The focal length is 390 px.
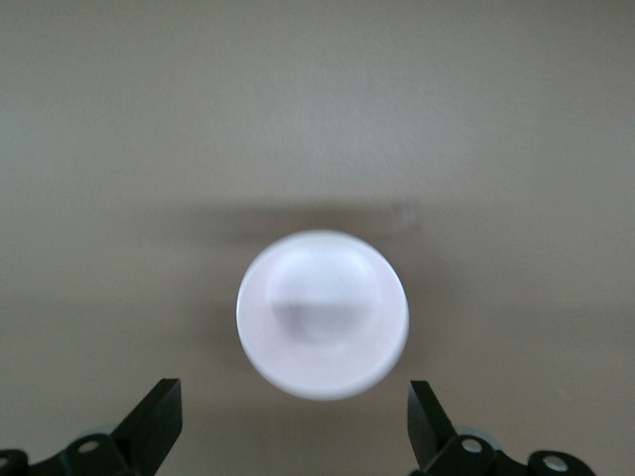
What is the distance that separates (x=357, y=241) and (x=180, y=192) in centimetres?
14.4

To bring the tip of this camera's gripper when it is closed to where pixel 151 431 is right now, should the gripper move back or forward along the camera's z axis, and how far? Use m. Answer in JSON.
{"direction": "back", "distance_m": 0.041}

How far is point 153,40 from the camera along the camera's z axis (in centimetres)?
28.1

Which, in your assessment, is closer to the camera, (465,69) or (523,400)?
(465,69)

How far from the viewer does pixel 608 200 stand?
0.291 meters

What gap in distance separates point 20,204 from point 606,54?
46.0cm

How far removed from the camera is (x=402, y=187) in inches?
11.60

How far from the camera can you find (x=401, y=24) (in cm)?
27.5

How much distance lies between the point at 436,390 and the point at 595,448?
14.8cm

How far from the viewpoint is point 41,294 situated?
0.318m

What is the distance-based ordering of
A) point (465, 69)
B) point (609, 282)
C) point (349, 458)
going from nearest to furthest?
point (465, 69)
point (609, 282)
point (349, 458)

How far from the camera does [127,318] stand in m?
0.320

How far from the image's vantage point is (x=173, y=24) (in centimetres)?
27.9

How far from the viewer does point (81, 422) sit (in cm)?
33.8

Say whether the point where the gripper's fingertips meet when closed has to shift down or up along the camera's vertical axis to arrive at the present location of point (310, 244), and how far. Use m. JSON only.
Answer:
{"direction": "up", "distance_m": 0.061}

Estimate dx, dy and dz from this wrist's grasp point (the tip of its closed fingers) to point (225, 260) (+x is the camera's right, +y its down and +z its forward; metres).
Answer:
(-0.066, -0.048, 0.145)

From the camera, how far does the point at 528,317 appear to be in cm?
30.9

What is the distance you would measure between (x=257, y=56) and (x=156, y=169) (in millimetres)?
115

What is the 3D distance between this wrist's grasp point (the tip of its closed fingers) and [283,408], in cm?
18.5

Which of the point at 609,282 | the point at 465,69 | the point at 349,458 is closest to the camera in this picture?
the point at 465,69

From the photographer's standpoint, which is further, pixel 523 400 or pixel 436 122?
pixel 523 400

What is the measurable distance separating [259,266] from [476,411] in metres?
0.222

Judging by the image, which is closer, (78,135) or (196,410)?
(78,135)

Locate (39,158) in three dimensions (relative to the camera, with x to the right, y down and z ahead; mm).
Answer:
(-221, -66, 299)

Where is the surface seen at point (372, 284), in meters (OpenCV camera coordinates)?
(0.041, 0.033, 0.305)

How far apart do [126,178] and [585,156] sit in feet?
1.155

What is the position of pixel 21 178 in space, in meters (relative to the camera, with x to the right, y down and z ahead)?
(-0.237, -0.051, 0.302)
